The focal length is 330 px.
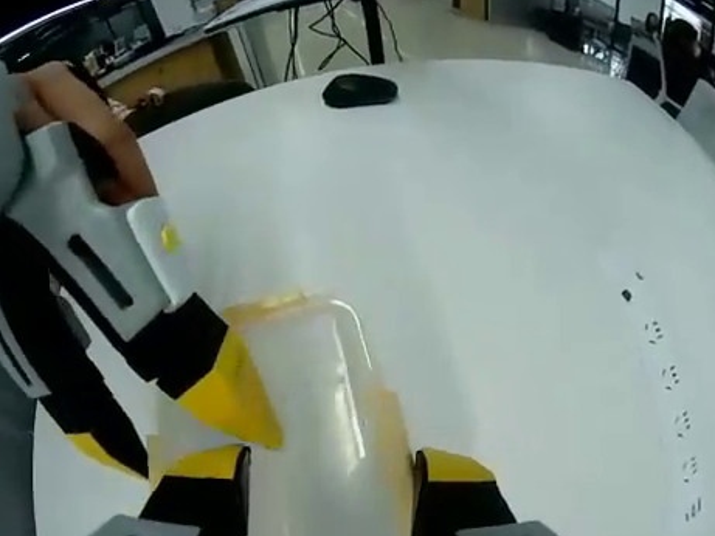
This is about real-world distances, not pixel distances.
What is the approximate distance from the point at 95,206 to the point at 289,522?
0.193 m

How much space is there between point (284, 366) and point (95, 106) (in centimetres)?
18.0

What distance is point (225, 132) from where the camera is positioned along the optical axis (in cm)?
41.4

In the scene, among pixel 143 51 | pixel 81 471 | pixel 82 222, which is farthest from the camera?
pixel 143 51

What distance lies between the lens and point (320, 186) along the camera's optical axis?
0.313 meters

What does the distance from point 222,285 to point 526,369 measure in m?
0.243

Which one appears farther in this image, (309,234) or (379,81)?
(379,81)

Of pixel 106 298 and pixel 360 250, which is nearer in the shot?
pixel 106 298

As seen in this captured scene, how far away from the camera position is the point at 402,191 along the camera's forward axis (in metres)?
0.298

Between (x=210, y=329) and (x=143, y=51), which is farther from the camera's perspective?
(x=143, y=51)

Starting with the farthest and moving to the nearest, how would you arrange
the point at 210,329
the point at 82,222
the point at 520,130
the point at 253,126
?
1. the point at 253,126
2. the point at 520,130
3. the point at 210,329
4. the point at 82,222

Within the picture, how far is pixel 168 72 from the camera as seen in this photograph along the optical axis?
1.320m

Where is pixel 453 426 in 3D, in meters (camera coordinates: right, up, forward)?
(0.062, -0.097, 0.179)

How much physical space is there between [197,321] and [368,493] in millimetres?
145

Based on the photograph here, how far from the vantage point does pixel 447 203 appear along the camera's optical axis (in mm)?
285

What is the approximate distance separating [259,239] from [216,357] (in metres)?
0.202

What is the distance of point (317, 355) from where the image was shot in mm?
211

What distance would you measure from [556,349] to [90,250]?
26.0 cm

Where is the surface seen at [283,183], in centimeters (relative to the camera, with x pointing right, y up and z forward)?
(-7.5, 8.8, 32.3)

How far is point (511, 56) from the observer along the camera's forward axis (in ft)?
8.317

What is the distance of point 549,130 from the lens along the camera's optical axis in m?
0.351

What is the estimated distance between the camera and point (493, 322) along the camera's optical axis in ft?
0.708

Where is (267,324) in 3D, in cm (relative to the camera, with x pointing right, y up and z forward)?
(-6.4, -4.1, 22.6)
